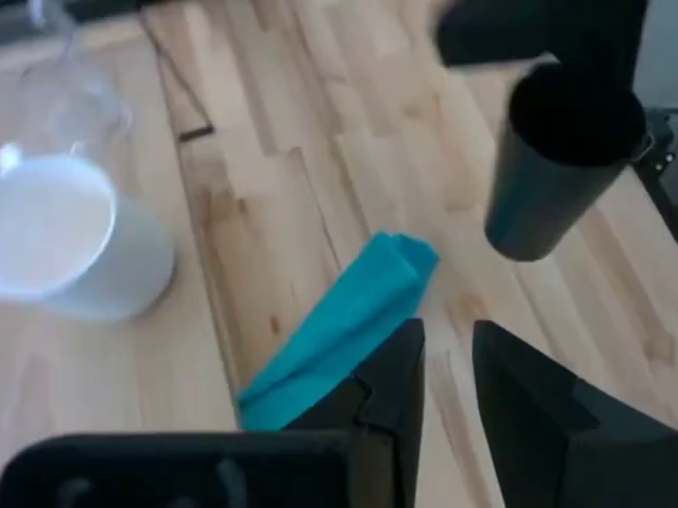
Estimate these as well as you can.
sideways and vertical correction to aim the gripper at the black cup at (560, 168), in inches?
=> Roughly 2.7 inches right and 0.7 inches up.
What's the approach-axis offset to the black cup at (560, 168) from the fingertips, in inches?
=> The black cup at (560, 168) is 5.6 inches ahead.
